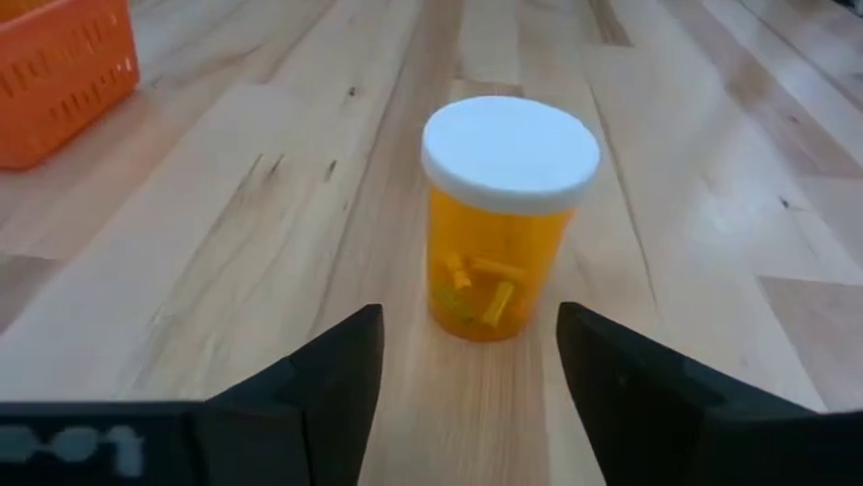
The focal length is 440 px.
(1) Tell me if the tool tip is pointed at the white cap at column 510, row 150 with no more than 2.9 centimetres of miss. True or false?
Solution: False.
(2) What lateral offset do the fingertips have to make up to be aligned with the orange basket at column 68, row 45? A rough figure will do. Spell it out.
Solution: Left by eighteen centimetres.
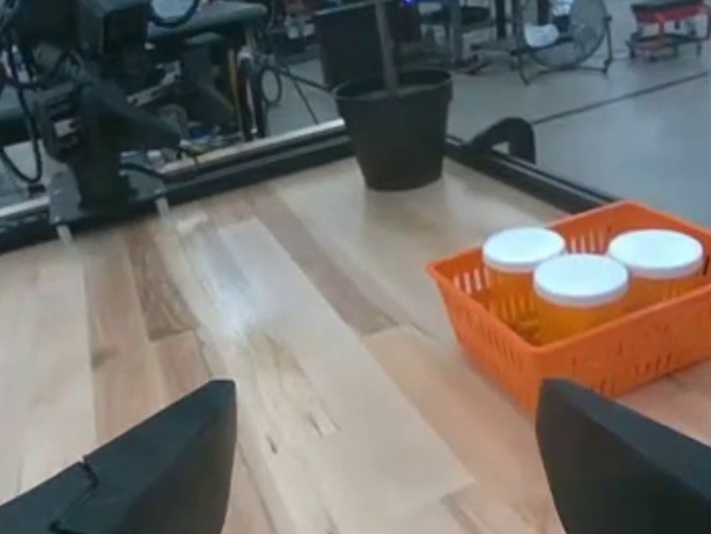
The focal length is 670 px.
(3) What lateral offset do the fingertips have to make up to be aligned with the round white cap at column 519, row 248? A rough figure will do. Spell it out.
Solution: Right by ten centimetres.
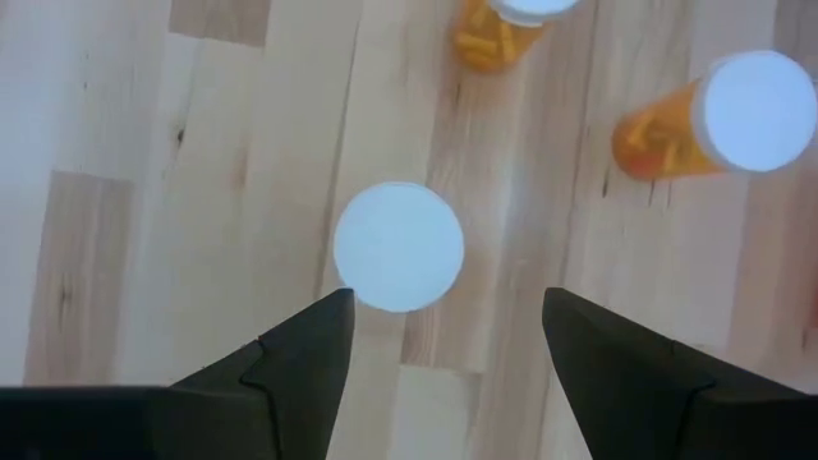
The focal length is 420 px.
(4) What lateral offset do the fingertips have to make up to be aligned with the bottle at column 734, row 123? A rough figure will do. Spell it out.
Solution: Right by eleven centimetres.
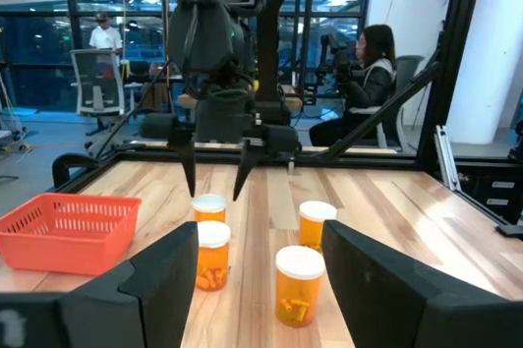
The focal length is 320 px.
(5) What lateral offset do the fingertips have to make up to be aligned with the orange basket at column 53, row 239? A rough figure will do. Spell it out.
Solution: Left by twenty-one centimetres.
